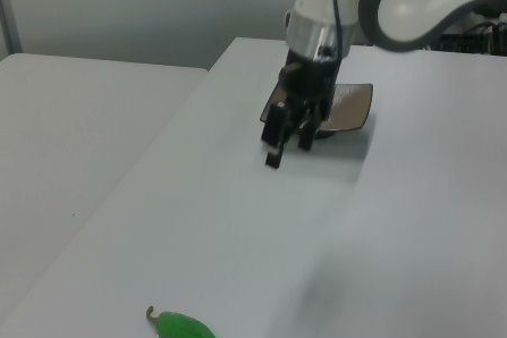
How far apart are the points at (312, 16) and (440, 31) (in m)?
0.17
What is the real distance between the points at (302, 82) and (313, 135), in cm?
13.4
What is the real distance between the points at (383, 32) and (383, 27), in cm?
0.6
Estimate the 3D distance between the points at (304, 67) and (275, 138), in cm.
10.4
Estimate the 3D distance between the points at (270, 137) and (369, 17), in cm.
22.7
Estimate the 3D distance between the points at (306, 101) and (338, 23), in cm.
12.7
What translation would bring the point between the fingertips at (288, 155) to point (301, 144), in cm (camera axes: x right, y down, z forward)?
2.3, -2.1, 3.0
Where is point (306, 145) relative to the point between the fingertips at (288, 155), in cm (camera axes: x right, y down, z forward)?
3.1, -1.8, 2.4
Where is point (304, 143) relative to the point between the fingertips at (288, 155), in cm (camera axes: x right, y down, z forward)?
2.8, -2.2, 2.5
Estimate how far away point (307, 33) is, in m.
0.90
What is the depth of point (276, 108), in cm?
94.8
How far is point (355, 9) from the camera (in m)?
0.89
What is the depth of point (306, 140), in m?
1.07
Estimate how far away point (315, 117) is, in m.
1.02
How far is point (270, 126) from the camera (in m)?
0.96
